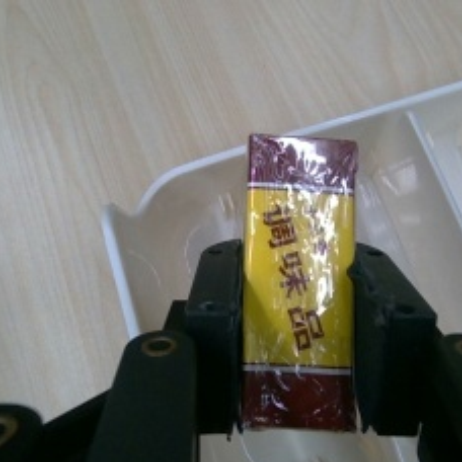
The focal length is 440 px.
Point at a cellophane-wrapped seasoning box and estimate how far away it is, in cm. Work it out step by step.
Position in the image: (298, 227)
Opposite edges: (298, 138), (298, 426)
Apparent span = 426 - 138 = 288 px
Real span ≈ 6.0 cm
Distance = focal length * real span / apparent span = 440 * 6.0 / 288 = 9.2 cm
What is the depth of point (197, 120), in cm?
23.0
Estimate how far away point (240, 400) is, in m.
0.082
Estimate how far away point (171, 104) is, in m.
0.231
